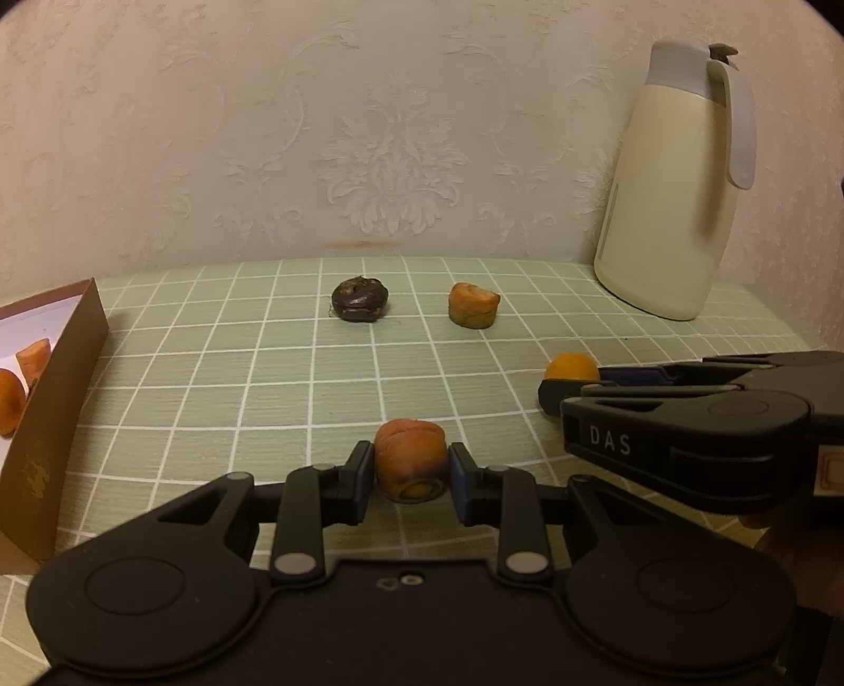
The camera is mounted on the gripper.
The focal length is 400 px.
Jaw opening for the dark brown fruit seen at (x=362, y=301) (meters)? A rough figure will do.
0.04 meters wide.
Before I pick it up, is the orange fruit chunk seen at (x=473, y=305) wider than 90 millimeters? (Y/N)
N
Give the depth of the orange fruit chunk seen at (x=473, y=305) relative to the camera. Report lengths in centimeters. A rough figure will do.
The orange fruit chunk seen at (x=473, y=305) sits about 27 centimeters away.
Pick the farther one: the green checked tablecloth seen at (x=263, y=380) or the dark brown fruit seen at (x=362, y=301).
The dark brown fruit is the more distant one.
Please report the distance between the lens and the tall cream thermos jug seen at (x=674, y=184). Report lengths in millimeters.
259 millimeters or so.
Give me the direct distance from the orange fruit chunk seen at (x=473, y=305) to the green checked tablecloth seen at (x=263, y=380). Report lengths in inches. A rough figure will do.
Around 6 inches.
